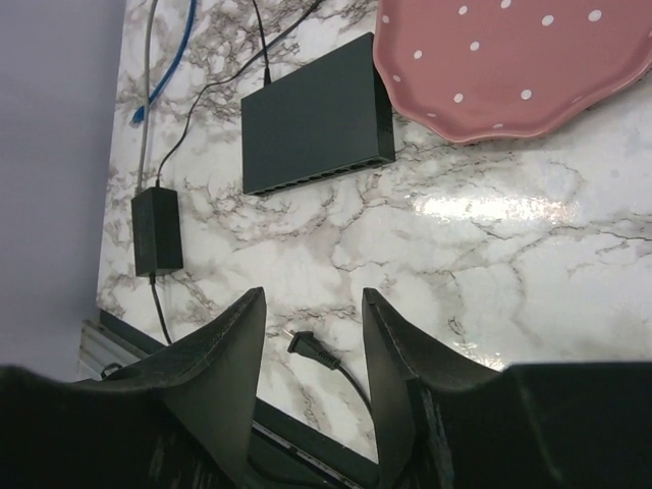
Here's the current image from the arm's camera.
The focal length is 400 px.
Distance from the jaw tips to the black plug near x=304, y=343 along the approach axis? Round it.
8 cm.
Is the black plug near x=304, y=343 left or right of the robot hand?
Left.
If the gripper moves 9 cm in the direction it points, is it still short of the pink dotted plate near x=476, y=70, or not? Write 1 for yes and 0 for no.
1
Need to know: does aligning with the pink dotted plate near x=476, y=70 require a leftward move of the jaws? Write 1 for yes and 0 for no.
0
